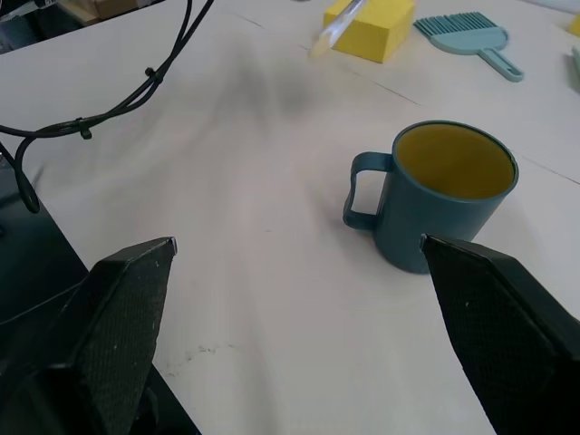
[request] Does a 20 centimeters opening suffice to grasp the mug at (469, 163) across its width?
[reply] yes
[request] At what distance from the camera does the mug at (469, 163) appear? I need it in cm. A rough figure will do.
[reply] 26 centimeters
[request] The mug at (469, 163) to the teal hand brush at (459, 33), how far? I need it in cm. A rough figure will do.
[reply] 38 centimeters
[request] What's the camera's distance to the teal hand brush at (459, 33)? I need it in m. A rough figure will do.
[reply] 0.53 meters
